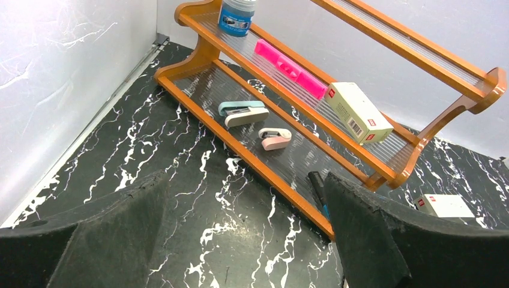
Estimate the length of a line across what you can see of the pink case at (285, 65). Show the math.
Actual size ≈ 15.8 cm
Opposite edges: (256, 44), (324, 94)
Size in pixels = sqrt((324 - 256)^2 + (94 - 44)^2) = 84 px
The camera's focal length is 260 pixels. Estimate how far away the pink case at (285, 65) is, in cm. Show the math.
Distance from the camera = focal length * actual size / size in pixels = 260 * 15.8 / 84 = 48.9 cm
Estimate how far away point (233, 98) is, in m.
0.613
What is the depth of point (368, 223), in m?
0.095
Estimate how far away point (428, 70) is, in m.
0.317
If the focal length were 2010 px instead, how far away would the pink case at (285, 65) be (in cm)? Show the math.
Distance from the camera = focal length * actual size / size in pixels = 2010 * 15.8 / 84 = 378.1 cm
